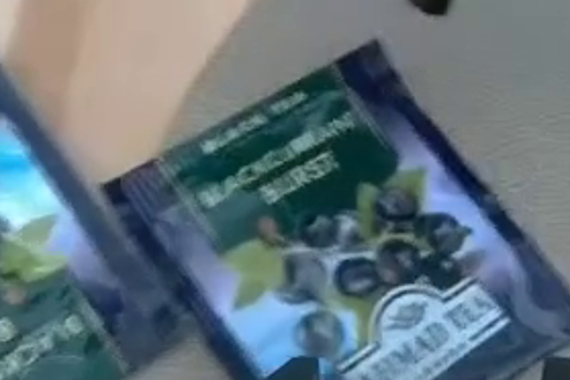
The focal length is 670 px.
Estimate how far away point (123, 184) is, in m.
0.129
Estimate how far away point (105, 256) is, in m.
0.124
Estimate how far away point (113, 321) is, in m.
0.120
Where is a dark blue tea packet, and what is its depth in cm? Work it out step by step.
Pixel: (344, 254)
Edges: (219, 356), (464, 166)
Size in the image = √((464 − 219)² + (356 − 166)²) = 310 px
Real size ≈ 6.4 cm
Depth = focal length × real size / size in the image = 670 × 6.4 / 310 = 13.8 cm
